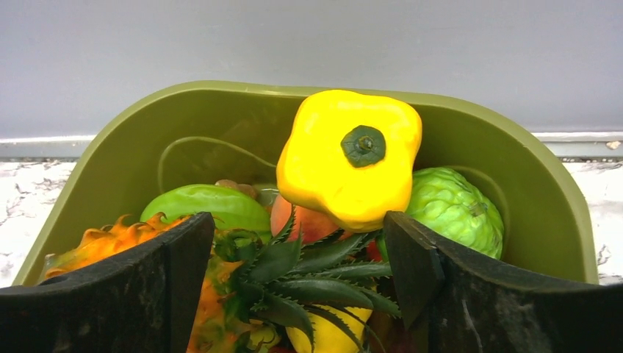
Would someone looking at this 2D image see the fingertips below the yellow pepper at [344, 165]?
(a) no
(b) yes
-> b
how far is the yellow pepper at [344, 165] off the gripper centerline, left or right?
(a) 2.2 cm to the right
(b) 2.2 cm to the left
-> a
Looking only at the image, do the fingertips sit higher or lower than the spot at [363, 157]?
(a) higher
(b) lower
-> b
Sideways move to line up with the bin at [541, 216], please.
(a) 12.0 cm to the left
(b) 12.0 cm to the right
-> b
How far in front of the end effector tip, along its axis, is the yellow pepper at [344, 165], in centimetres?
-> 2.1 cm
